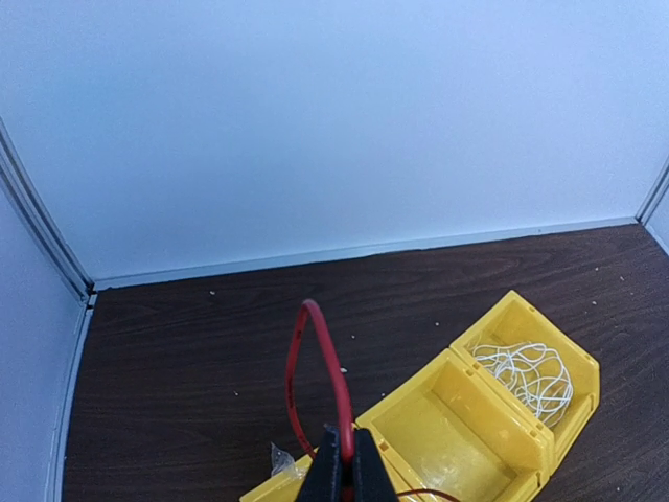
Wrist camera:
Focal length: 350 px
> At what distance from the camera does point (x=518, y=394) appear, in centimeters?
36.5 cm.
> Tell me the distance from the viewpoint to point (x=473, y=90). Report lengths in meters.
0.390 m.
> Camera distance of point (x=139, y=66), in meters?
0.295 m.
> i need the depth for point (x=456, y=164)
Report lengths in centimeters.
47.1 cm.
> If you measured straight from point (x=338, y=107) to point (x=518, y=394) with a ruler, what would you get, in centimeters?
40.2 cm.
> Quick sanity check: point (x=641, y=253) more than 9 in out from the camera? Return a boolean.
True
